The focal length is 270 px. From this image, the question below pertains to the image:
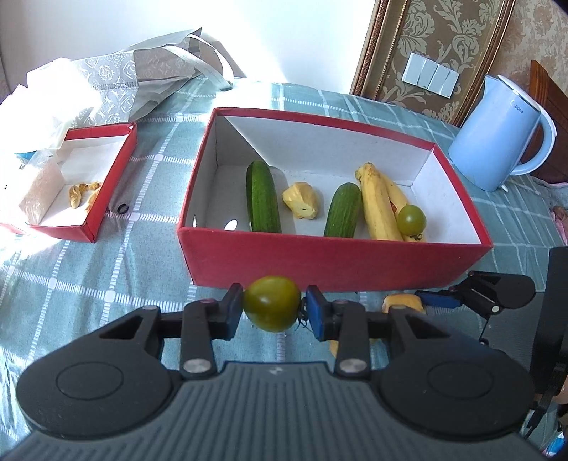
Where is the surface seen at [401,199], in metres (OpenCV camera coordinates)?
(0.154, -0.041, 0.323)

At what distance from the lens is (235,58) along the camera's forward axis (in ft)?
2.03

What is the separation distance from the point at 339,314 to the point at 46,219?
0.38m

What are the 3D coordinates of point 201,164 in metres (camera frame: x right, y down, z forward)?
(-0.080, -0.064, 0.241)

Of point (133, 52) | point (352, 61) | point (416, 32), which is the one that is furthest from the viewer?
point (352, 61)

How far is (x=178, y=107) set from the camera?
42.0 cm

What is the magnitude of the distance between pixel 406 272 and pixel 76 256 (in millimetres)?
364

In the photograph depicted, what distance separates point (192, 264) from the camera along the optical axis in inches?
8.43

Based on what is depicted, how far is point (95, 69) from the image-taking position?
0.950 ft

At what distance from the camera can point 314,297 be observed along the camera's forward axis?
0.12 meters

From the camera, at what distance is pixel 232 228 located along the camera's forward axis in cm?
29.4

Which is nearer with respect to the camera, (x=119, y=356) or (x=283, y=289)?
(x=119, y=356)

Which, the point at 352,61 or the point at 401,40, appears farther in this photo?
the point at 352,61

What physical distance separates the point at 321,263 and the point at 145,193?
238mm

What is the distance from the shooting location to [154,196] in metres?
0.30

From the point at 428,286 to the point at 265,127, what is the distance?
0.28 m

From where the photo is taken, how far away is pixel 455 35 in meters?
0.44

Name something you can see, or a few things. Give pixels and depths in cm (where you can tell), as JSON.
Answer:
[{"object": "big red box", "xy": [334, 259], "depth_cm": 21.1}, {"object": "smaller red box", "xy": [105, 185], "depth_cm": 26.7}, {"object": "green tomato", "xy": [271, 307], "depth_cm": 13.5}, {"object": "blue kettle", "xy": [498, 134]}]
